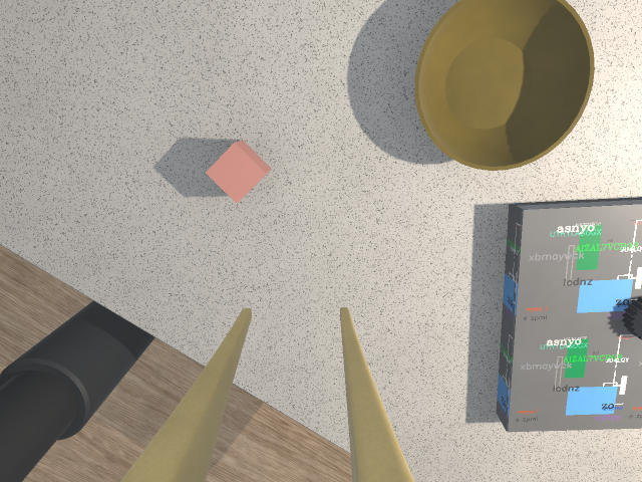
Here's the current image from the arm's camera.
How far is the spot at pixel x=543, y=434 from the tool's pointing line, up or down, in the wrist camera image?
Looks like 23.4 cm down.
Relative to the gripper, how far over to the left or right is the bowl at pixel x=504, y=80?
It comes to 15.0 cm to the right.
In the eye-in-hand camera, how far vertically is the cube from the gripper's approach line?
You need 2.5 cm up.
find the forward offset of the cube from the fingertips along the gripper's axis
19.2 cm in the pointing direction.
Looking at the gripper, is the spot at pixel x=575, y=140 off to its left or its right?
Right, that's it.
